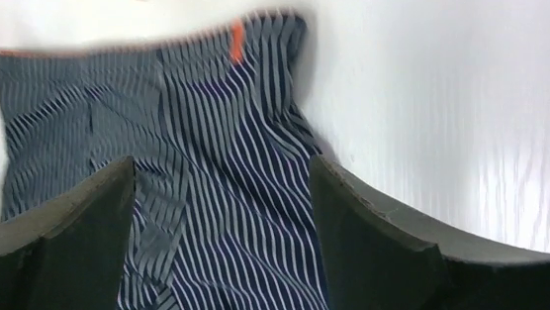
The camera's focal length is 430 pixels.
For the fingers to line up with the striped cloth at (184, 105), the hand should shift 2.9 cm to the left.
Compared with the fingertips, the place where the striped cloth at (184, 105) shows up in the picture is higher.
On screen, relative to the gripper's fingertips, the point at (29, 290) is lower.
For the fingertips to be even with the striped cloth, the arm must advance 12.7 cm.
